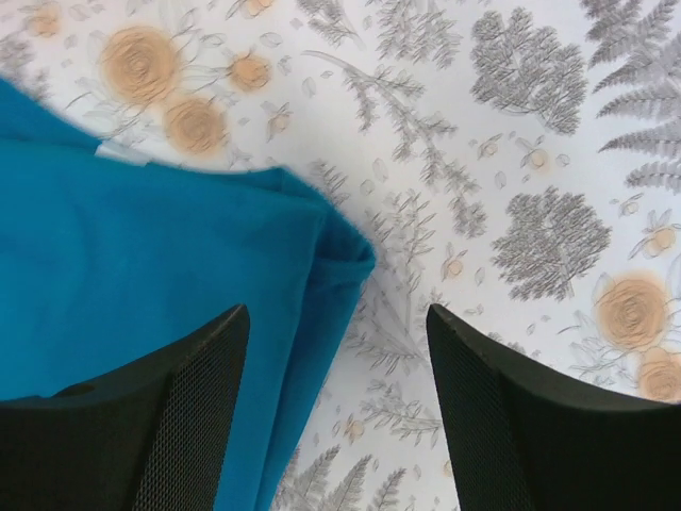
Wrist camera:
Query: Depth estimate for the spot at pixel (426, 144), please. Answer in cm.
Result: 21.5cm
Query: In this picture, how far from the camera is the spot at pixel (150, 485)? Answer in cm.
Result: 7.3cm
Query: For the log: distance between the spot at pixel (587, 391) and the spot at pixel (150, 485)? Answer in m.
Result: 0.081m
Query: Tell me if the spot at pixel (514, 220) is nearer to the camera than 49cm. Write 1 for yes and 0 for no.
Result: 1
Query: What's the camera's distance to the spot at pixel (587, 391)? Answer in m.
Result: 0.076m
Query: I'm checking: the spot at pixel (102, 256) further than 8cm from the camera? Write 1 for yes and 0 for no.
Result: 1
